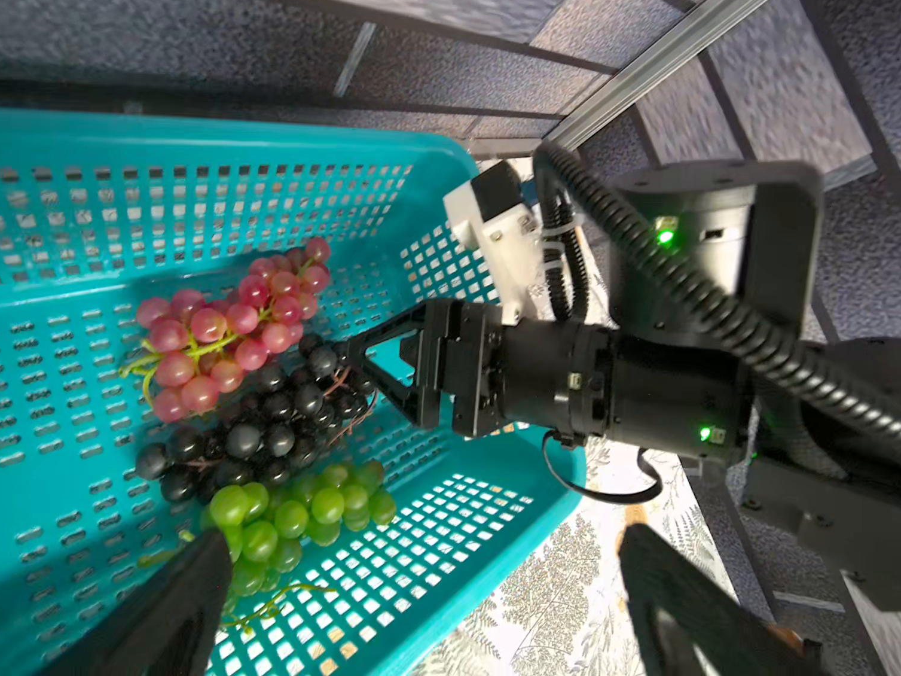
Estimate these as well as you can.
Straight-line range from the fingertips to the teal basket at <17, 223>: 22.7cm.
